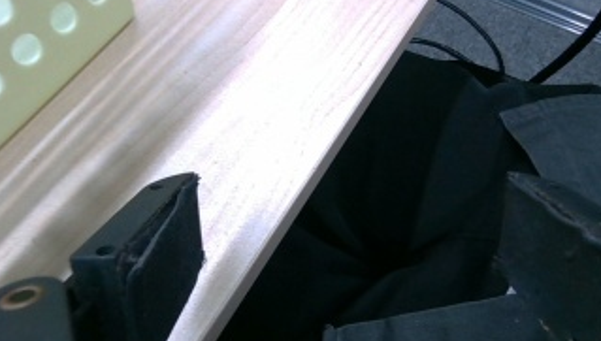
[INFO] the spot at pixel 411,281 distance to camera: 223 millimetres
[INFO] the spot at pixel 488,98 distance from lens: 270 millimetres
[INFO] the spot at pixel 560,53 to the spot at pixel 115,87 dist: 1095 millimetres
